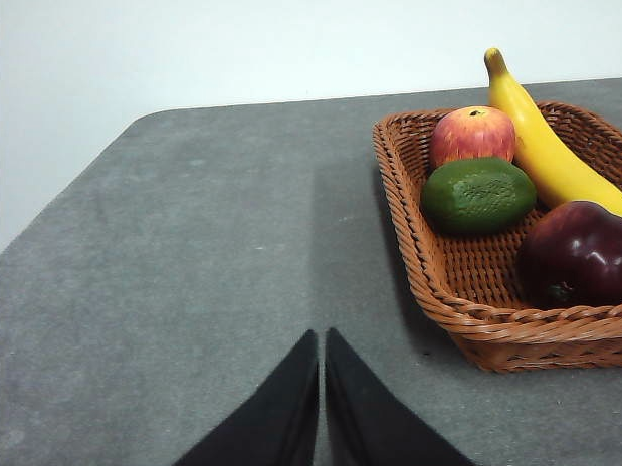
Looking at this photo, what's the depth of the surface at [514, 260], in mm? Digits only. 317
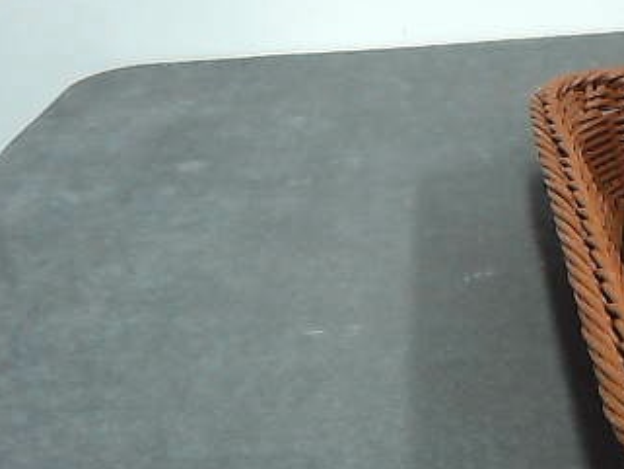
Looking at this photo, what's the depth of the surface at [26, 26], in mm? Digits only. 736
